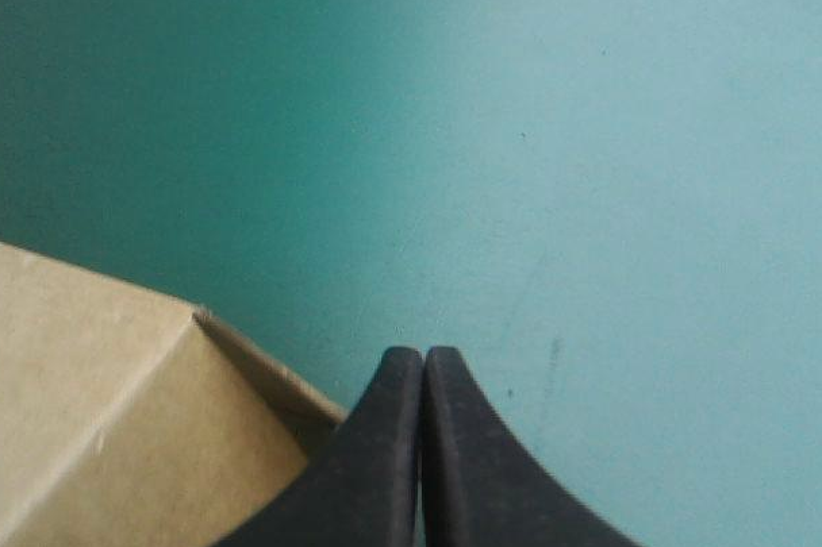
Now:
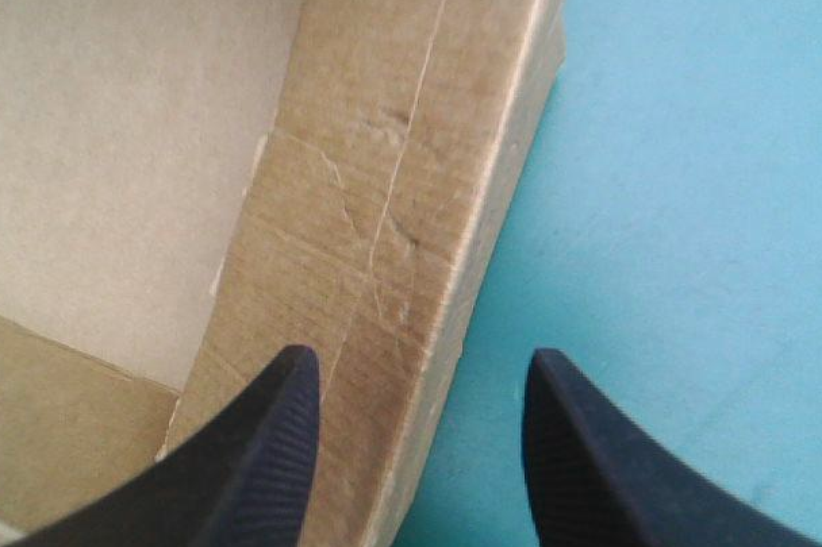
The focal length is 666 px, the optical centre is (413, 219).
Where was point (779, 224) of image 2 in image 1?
[525, 195]
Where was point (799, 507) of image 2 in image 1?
[586, 351]
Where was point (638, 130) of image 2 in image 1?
[436, 165]
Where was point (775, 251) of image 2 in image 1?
[527, 210]
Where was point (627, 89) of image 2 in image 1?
[425, 146]
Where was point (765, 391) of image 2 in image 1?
[546, 288]
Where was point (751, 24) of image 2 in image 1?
[480, 100]
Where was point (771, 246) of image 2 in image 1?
[524, 208]
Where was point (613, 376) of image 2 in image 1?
[458, 306]
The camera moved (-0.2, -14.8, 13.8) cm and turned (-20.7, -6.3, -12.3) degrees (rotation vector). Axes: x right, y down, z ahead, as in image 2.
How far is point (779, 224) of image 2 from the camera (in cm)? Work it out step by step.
In image 1: (525, 195)
Lens distortion: small
With the camera's turn undone = (525, 195) rotated by (20.7, 6.3, 12.3) degrees = (645, -26)
Shift in y = -26 - 224 = -250 px
Pixels from centre = -26 - 219 = -245 px
Depth = (focal length * move down - pixels from centre * move ahead) / shift = (666 * (-14.8) - (-245) * 13.8) / (-250) = (-9856.8 - (-3381)) / (-250) = -6475.8 / (-250) = 25.9 cm
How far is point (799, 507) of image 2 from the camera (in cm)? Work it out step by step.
In image 1: (586, 351)
Lens distortion: small
With the camera's turn undone = (586, 351) rotated by (20.7, 6.3, 12.3) degrees = (657, 152)
Shift in y = 152 - 507 = -355 px
Pixels from centre = 152 - 219 = -67 px
Depth = (focal length * move down - pixels from centre * move ahead) / shift = (666 * (-14.8) - (-67) * 13.8) / (-355) = (-9856.8 - (-924.6)) / (-355) = -8932.2 / (-355) = 25.2 cm
